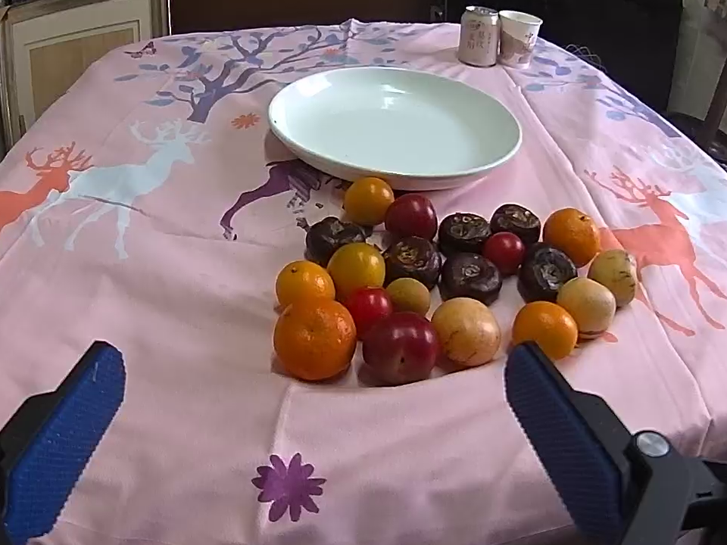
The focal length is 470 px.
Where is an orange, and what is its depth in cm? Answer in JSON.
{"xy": [313, 331], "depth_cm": 23.6}
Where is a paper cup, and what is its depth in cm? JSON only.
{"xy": [519, 27], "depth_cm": 63.8}
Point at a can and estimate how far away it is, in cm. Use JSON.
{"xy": [478, 27], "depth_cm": 65.2}
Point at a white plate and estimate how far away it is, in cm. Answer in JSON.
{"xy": [415, 129], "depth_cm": 48.5}
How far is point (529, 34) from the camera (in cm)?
64.2
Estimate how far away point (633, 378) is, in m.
0.218
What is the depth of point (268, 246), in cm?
34.7
